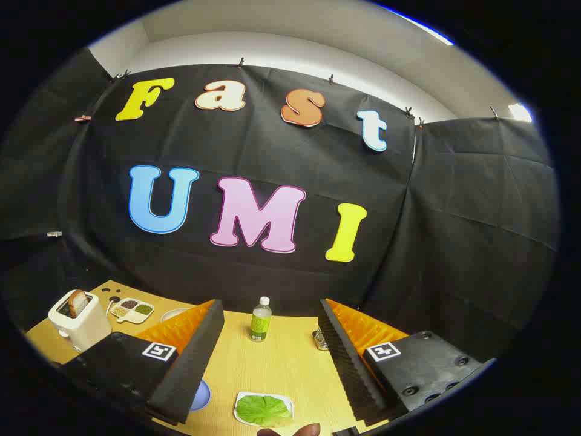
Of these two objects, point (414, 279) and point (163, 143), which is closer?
point (163, 143)

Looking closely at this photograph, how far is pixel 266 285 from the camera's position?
0.805m

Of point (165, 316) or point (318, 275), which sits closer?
point (165, 316)

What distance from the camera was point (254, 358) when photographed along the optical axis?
1.524ft

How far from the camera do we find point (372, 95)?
33.51 inches

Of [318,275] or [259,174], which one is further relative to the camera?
[318,275]

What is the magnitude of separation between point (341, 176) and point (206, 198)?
1.879ft

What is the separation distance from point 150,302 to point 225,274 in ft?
1.236

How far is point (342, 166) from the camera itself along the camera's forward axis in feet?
2.728

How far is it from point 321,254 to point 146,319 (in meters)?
0.786

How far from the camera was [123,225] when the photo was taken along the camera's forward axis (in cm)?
65.9

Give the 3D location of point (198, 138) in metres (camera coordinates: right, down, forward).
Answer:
(-0.377, -0.384, 0.703)

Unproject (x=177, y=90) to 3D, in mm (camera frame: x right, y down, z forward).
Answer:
(-535, -734, 652)

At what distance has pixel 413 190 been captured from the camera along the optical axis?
883mm

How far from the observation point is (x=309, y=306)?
86.0cm

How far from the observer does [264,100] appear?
743mm

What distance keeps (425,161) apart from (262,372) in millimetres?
1243

